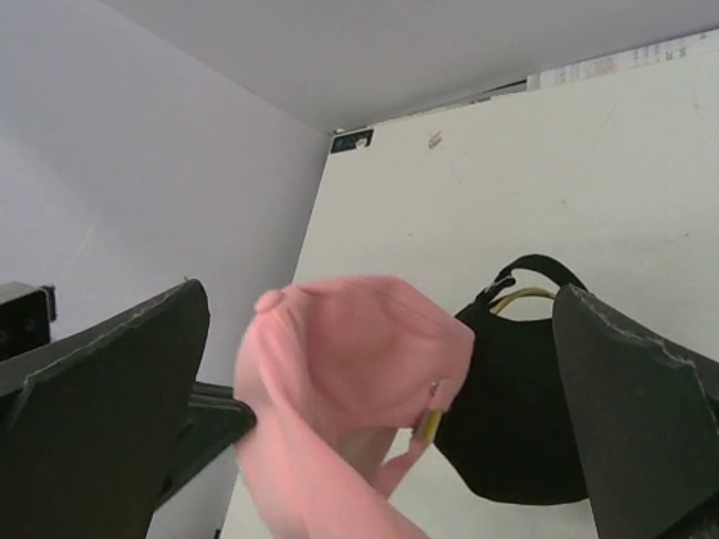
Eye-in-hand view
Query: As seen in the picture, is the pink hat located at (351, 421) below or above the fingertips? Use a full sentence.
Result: The pink hat located at (351, 421) appears below the fingertips in the picture.
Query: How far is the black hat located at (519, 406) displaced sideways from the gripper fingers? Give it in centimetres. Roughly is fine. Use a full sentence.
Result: In the left-right direction, the black hat located at (519, 406) is displaced from the claw by 8 centimetres to the right.
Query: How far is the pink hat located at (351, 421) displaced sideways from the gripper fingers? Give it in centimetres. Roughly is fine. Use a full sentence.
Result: In the left-right direction, the pink hat located at (351, 421) is displaced from the claw by 2 centimetres to the left.
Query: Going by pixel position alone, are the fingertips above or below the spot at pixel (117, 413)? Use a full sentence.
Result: In the image, the fingertips are above the spot at pixel (117, 413).
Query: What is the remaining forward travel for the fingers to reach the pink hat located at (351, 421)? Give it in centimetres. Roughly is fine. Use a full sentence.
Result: For the fingertips to be even with the pink hat located at (351, 421), the arm must advance 4 centimetres.
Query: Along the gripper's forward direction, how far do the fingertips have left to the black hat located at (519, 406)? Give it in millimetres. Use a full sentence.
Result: The black hat located at (519, 406) lies ahead of the gripper tips, along the gripper axis, by 80 millimetres.
